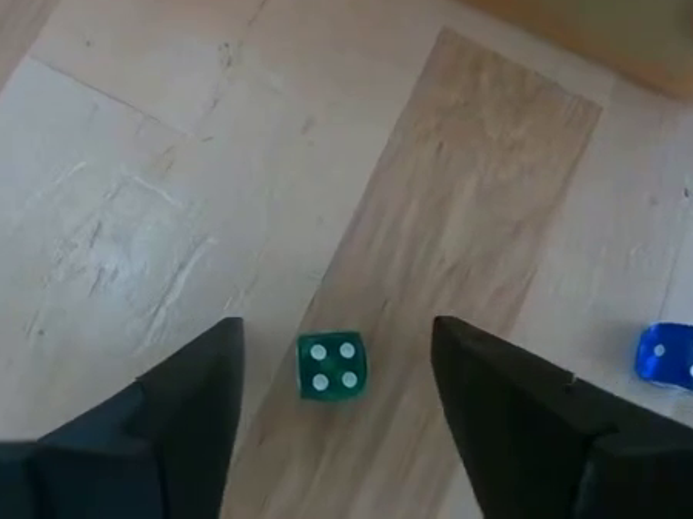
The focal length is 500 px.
1. Is the tiny blue die @ (x=687, y=359)'s pixel column index in the image lower than the tiny green die @ (x=331, y=367)'s?
A) yes B) no
B
2. If the wrist camera were rolled a half turn about its viewing axis before the shot, which side of the tiny blue die @ (x=687, y=359) would the tiny green die @ (x=331, y=367) appear on, left or right?
A) right B) left
A
